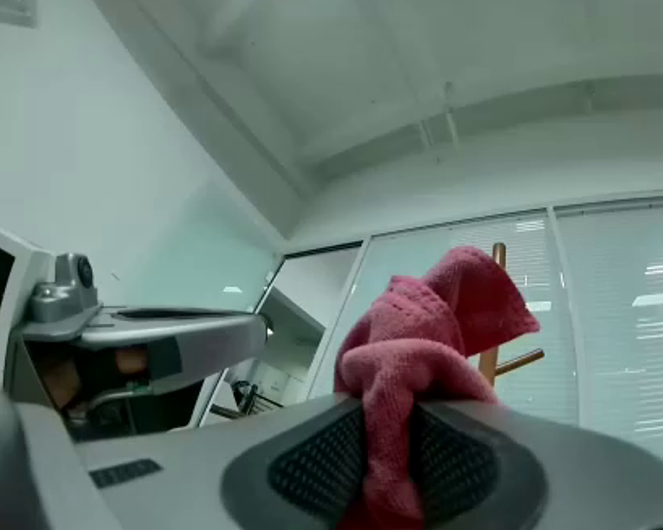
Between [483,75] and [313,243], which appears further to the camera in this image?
[313,243]

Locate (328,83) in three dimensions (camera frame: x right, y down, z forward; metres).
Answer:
(-0.078, -1.308, 1.578)

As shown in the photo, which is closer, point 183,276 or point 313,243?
point 183,276

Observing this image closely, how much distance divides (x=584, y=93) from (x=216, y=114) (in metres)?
2.57

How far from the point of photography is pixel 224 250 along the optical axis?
5.392 feet

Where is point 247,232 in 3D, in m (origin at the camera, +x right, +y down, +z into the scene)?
(-0.606, -0.231, 1.773)

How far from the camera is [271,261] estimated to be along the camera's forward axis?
6.134 ft

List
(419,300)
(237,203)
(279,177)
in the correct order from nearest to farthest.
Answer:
(419,300) → (237,203) → (279,177)

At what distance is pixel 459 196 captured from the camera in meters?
1.11

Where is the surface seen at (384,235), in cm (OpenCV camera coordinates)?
(28.4, -16.0, 129.5)

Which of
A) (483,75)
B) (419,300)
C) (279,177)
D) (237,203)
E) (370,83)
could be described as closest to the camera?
(419,300)

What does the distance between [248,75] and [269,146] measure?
61.5cm

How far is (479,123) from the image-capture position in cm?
127.2

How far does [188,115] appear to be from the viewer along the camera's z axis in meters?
1.64

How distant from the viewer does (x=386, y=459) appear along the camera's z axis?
8.1 centimetres

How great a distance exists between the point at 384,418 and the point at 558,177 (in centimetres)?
128.5

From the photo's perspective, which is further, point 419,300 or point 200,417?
point 200,417

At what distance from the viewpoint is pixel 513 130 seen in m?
1.15

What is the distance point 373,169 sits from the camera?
1.89 meters

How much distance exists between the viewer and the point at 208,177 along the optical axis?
1.61 metres

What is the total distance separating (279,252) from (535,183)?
1.71m

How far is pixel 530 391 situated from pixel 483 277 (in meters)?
0.69

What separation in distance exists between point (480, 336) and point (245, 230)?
71.60 inches
